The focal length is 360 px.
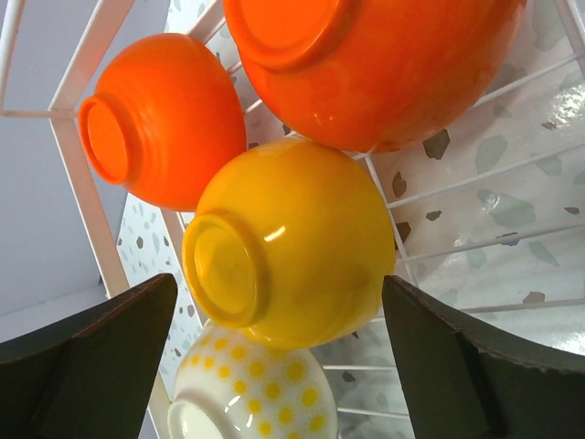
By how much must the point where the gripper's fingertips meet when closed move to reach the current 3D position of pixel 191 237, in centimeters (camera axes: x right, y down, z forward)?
(-4.0, -1.8, 1.2)

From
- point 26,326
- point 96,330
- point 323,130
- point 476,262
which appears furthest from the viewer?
point 26,326

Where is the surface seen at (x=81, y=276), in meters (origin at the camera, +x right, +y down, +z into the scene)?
(-0.336, 0.084, 0.548)

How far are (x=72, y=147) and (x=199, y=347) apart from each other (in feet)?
0.52

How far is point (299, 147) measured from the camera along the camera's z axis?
6.43 inches

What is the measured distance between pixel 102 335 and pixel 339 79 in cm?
9.9

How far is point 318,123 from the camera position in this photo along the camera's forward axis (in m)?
0.13

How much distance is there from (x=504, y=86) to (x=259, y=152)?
4.54 inches

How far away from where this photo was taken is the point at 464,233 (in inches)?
7.29

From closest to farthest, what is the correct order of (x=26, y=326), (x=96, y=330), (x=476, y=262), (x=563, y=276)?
(x=96, y=330) < (x=563, y=276) < (x=476, y=262) < (x=26, y=326)

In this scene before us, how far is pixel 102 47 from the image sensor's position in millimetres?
190

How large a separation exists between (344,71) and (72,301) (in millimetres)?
605

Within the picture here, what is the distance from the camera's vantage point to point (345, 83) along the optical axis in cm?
11.1

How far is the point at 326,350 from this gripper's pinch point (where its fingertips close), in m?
0.14

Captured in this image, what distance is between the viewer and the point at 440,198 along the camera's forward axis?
0.19 metres

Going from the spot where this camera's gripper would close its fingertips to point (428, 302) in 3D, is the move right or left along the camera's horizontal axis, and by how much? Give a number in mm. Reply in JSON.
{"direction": "right", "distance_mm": 47}

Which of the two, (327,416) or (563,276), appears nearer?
(563,276)

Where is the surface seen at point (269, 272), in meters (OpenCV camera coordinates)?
(-0.011, 0.019, 0.139)

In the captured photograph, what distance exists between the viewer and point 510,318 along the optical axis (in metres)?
0.18

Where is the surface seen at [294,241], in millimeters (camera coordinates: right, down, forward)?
(-1, 8, 139)

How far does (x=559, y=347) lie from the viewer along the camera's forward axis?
6.62 inches

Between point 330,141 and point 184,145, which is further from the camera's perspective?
point 184,145

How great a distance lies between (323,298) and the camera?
0.467 ft

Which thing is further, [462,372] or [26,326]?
[26,326]

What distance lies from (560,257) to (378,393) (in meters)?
0.15

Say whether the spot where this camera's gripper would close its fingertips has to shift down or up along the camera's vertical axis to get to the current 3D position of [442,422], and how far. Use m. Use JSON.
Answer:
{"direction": "down", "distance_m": 0.026}

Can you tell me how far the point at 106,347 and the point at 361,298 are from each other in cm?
9.6
